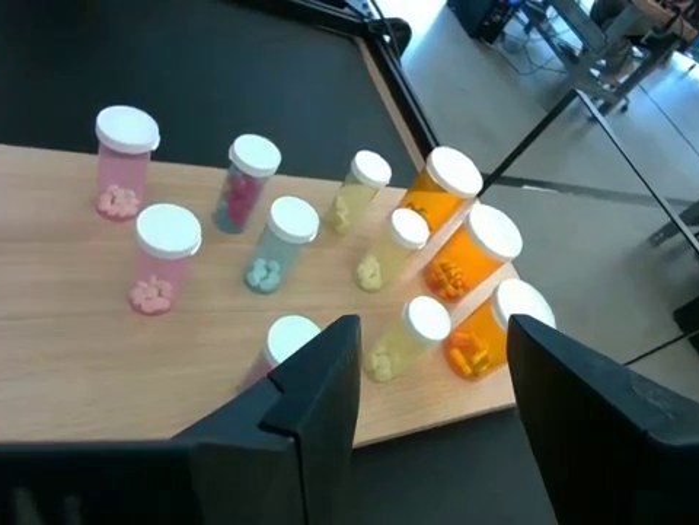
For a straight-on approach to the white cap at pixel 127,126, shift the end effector 0.143 m to the left and 0.036 m up.
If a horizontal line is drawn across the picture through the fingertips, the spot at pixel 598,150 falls above it.
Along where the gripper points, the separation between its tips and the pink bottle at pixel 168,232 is 0.101 m.
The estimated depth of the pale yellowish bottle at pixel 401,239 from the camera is 0.285 m.
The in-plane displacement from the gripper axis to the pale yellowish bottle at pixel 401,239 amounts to 0.011 m to the left and 0.034 m down.
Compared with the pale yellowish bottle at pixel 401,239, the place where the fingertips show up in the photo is lower.
